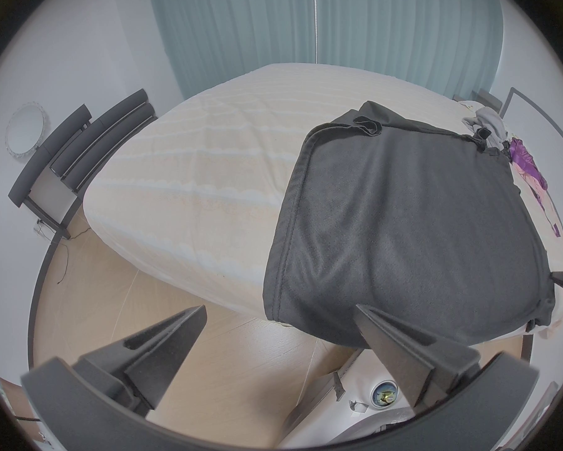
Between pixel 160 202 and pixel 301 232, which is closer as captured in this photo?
pixel 301 232

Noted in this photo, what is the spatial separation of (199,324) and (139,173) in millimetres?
285

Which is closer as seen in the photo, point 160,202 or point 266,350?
point 160,202

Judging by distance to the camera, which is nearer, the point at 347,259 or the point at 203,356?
the point at 347,259

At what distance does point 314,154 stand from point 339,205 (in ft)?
0.284

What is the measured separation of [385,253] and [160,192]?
0.271m

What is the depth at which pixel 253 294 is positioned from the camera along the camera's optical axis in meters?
0.141

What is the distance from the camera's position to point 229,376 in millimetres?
374

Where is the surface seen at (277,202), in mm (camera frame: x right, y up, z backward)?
(-4, 23, -163)

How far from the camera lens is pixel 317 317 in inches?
4.65

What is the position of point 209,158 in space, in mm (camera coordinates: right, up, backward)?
(-104, 97, -213)

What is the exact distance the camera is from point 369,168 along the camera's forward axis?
176mm

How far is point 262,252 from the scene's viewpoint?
0.460ft

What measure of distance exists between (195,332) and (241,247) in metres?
0.081

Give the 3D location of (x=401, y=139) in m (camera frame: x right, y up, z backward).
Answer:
(0.201, 0.145, -0.214)

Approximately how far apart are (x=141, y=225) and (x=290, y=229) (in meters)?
0.194

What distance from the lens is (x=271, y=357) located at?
1.345 ft

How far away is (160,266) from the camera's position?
195 millimetres

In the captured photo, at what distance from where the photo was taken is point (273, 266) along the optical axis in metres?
0.133

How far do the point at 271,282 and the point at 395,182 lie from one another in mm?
176

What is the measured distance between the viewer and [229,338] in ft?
1.449

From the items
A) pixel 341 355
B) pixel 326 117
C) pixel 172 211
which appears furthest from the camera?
pixel 341 355

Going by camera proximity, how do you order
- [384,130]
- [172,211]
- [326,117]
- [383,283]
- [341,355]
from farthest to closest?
1. [341,355]
2. [326,117]
3. [384,130]
4. [172,211]
5. [383,283]
